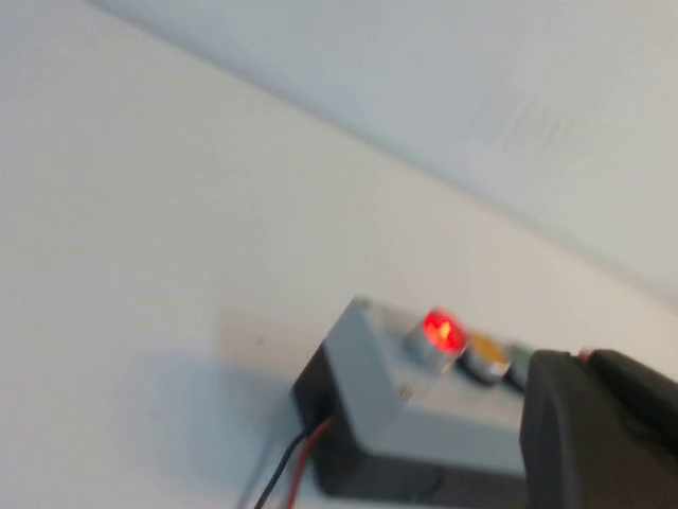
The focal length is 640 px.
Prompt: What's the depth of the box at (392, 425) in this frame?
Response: 29.5 centimetres

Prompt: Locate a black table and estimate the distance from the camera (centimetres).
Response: This photo doesn't show any black table.

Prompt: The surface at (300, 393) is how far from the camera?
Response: 35.6 centimetres

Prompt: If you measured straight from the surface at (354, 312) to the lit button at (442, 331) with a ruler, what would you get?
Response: 4.8 centimetres

